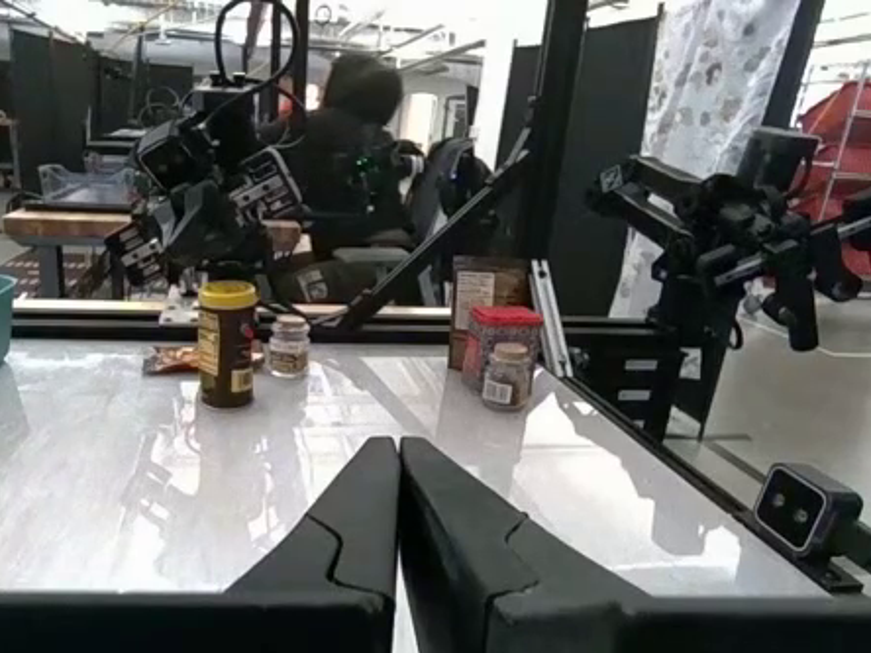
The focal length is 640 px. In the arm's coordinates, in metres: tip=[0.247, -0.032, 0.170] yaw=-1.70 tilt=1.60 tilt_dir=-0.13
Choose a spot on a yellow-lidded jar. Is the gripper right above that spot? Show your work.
Yellow-lidded jar: at (228, 297)
Going straight down, the gripper lands: below the picture
Error right in the picture ≈ -0.104 m
Error up in the picture ≈ 0.427 m
Picture right, in the arm's axes = (cos(yaw), sin(yaw)) = (cos(-1.70), sin(-1.70)) = (-0.129, -0.992)
Picture up, in the arm's axes = (-sin(yaw), cos(yaw)) = (0.992, -0.129)
Move = error right · picture right + error up · picture up = -0.104 · (-0.129, -0.992) + 0.427 · (0.992, -0.129) = (0.437, 0.048) m
Goal = tip + move = (0.247, -0.032) + (0.437, 0.048) = (0.684, 0.016) m
Length of the move = √(0.437² + 0.048²) = 0.440 m
Lined up (within 0.02 m)? 0.440 ≥ 0.02, so no
